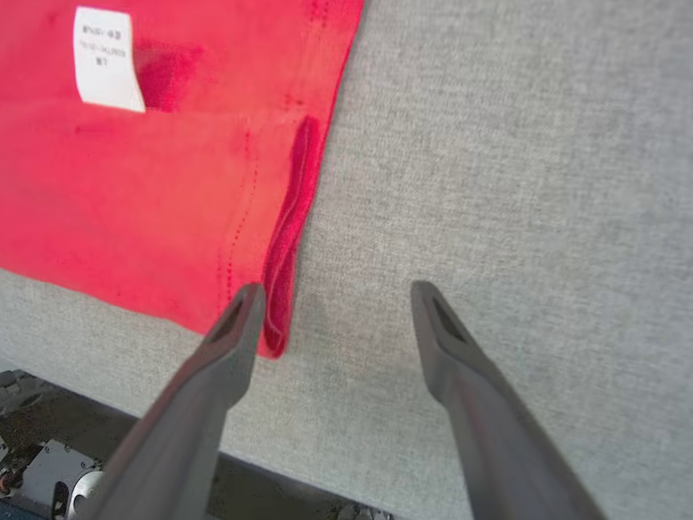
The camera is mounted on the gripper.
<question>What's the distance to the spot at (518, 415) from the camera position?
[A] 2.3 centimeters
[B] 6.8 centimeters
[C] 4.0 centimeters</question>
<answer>[B] 6.8 centimeters</answer>
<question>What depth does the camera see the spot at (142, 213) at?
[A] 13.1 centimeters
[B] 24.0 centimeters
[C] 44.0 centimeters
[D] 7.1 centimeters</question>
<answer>[A] 13.1 centimeters</answer>
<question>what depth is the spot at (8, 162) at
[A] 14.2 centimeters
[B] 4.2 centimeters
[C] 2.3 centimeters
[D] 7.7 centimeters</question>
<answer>[A] 14.2 centimeters</answer>
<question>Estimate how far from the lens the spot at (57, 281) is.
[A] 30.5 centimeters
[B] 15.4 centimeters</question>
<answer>[B] 15.4 centimeters</answer>
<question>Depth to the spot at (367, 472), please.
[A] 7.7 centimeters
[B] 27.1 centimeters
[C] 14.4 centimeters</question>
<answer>[C] 14.4 centimeters</answer>
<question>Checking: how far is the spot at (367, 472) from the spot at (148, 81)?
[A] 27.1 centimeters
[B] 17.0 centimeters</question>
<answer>[B] 17.0 centimeters</answer>
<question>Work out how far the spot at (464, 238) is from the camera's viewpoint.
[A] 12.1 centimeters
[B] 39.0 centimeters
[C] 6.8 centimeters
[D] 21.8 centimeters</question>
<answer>[A] 12.1 centimeters</answer>
